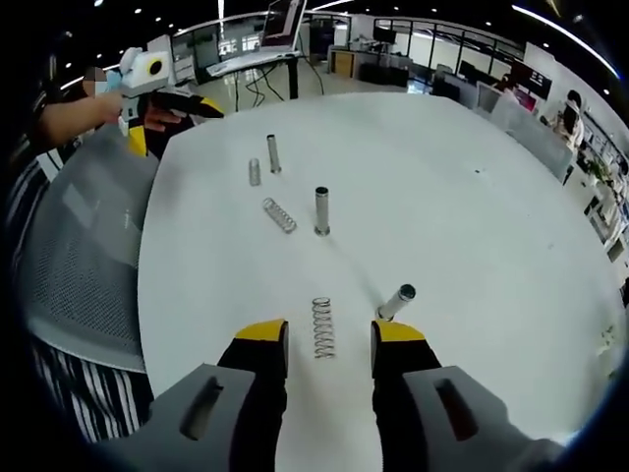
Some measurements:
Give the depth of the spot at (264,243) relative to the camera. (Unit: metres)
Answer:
0.213 m.
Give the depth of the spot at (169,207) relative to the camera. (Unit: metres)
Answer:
0.251 m.
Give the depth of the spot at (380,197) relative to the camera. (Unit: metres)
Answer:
0.258 m.
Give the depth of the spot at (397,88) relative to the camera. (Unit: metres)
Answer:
3.683 m.
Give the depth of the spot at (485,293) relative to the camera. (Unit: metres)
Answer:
0.171 m.
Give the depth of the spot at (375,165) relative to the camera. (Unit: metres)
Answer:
0.302 m.
